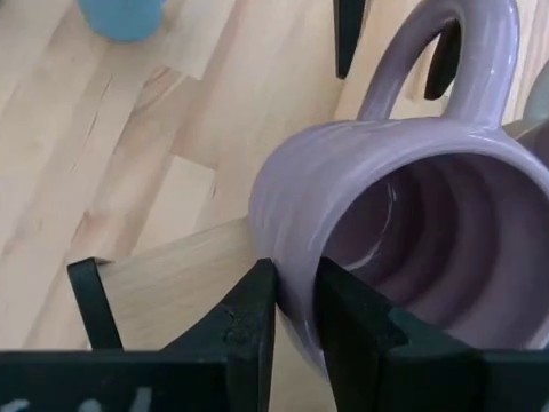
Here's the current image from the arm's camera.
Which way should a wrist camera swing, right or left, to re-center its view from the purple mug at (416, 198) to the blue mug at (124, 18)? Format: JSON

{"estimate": "left"}

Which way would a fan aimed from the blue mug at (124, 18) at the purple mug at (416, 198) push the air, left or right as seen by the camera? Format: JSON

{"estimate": "right"}

